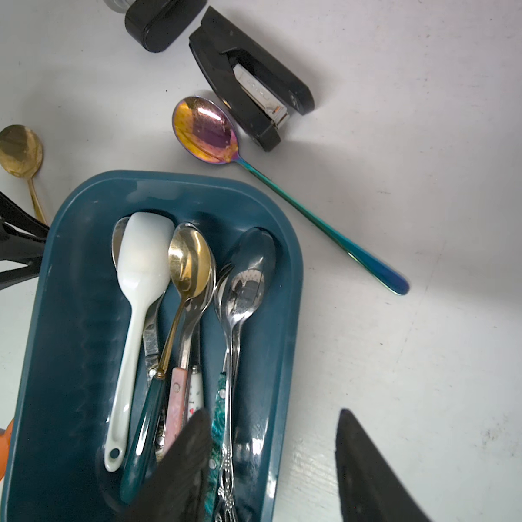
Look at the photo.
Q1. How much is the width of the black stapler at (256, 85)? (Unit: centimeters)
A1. About 4.5 cm.

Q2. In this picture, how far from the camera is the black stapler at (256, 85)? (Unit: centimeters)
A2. It's roughly 20.7 cm from the lens.

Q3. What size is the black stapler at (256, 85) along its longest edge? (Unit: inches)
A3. 3.7 in.

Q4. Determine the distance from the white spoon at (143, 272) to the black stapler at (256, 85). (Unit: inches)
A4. Best guess: 5.9 in.

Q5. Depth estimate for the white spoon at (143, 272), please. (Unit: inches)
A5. Roughly 8.4 in from the viewpoint.

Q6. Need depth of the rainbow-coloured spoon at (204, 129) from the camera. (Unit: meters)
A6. Close to 0.219 m.

